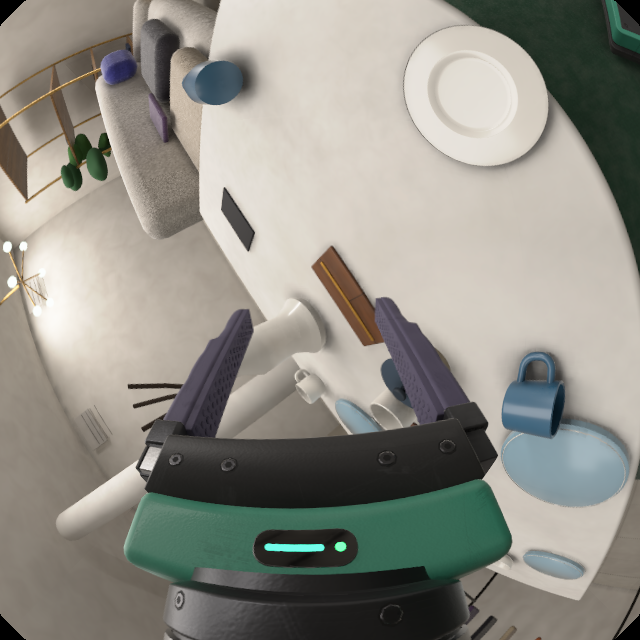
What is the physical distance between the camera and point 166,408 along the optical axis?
313.4 cm

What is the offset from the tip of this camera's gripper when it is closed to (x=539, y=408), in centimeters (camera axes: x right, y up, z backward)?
(24.5, -10.0, -3.6)

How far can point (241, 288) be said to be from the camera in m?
3.897

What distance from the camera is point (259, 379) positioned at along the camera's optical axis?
6.641ft

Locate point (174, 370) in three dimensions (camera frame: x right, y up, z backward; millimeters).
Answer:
(-2071, -719, -3290)

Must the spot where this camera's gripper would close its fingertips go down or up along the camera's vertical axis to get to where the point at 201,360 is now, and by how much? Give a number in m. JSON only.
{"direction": "down", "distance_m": 0.022}

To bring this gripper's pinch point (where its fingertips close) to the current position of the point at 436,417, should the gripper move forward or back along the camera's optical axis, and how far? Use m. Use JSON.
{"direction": "back", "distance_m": 0.093}

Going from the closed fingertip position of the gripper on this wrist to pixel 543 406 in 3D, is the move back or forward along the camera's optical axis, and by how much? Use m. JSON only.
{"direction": "forward", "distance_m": 0.032}

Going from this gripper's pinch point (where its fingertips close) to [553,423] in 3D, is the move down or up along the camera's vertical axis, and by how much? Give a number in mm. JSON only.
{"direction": "down", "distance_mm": 133}

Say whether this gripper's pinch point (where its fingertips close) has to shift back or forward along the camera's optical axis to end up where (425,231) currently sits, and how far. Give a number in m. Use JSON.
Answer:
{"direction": "forward", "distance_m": 0.119}

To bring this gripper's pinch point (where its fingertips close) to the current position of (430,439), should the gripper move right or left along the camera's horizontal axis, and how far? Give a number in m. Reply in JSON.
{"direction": "right", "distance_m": 0.031}

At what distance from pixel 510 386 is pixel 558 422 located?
0.293 ft

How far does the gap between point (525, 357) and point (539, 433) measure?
0.094 m

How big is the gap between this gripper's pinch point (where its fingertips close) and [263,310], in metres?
0.851

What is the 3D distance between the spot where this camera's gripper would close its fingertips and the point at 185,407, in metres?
0.102

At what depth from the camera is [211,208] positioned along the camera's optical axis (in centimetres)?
84.2

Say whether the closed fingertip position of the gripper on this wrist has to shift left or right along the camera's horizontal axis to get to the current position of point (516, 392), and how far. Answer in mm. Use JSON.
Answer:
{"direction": "right", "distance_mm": 238}

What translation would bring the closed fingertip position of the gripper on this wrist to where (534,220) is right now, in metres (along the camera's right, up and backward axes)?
(0.205, 0.090, -0.006)

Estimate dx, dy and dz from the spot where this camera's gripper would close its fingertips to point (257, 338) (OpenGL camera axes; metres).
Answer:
(-0.135, -0.045, -0.406)

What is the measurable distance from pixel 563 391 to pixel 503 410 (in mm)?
89
